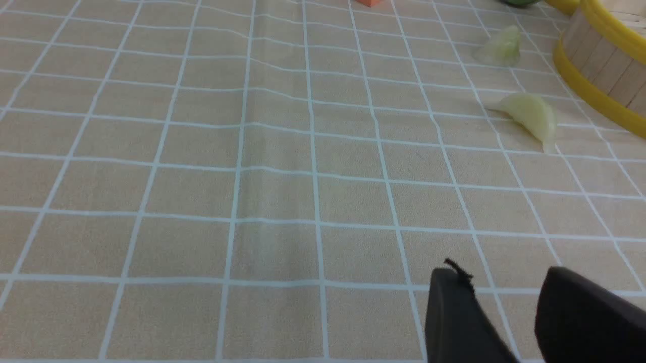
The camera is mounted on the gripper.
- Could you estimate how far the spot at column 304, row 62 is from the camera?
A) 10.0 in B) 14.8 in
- B)
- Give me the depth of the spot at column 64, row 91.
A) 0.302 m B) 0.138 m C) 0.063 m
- A)
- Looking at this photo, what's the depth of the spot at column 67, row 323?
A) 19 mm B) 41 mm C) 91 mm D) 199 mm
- D)
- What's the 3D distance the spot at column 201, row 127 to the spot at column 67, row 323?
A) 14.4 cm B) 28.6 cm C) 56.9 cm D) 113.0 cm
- A)
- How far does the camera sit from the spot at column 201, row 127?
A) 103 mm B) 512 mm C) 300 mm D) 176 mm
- C)
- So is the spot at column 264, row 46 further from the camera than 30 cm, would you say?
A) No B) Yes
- B)
